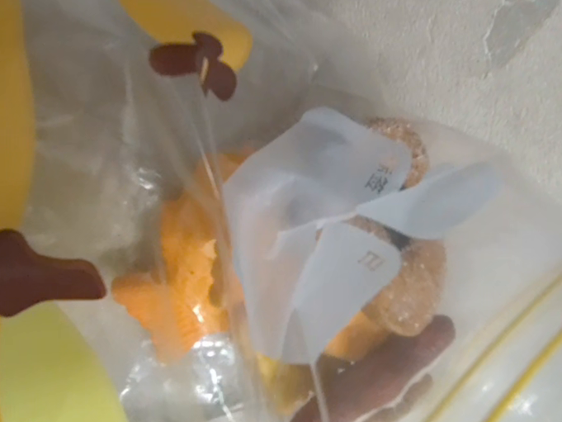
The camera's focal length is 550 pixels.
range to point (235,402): 16.4 centimeters
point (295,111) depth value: 16.1 centimeters
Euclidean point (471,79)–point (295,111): 5.5 centimeters
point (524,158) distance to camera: 17.5 centimeters
